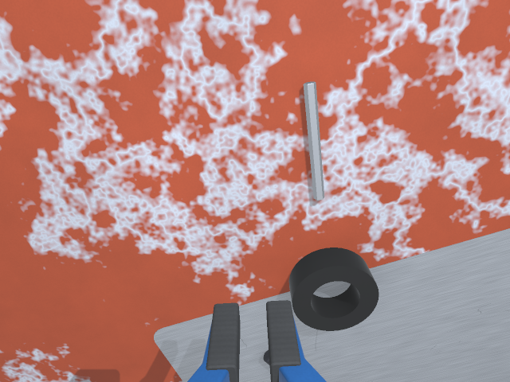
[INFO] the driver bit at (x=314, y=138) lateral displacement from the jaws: right: 0.035 metres
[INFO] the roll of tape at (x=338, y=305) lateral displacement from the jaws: right: 0.060 metres
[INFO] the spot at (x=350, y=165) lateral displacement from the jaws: right: 0.058 metres
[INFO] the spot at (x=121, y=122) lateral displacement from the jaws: left: 0.071 metres
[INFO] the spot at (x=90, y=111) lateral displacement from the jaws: left: 0.086 metres
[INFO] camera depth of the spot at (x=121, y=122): 0.186 metres
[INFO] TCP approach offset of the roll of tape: 0.080 metres
